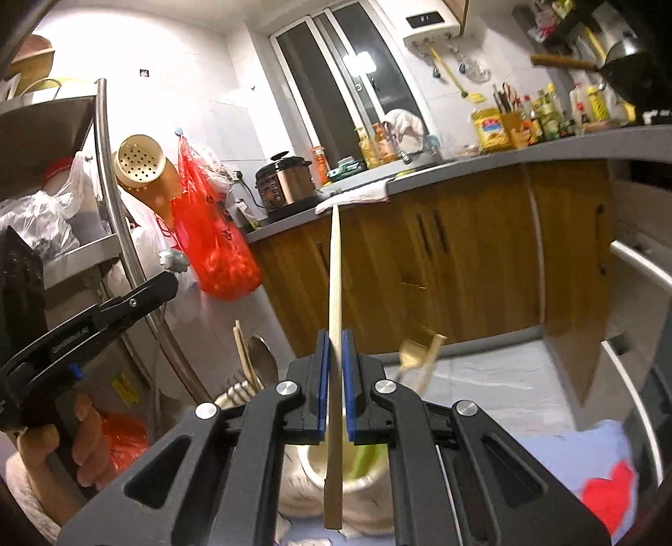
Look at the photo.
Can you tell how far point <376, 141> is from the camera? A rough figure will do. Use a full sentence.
Point <376, 141> has a depth from the camera of 136 cm.
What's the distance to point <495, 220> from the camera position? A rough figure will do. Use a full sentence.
Point <495, 220> lies at roughly 75 cm from the camera.
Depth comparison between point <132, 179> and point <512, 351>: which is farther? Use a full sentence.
From the camera's viewpoint, the farther of point <132, 179> and point <512, 351> is point <512, 351>.
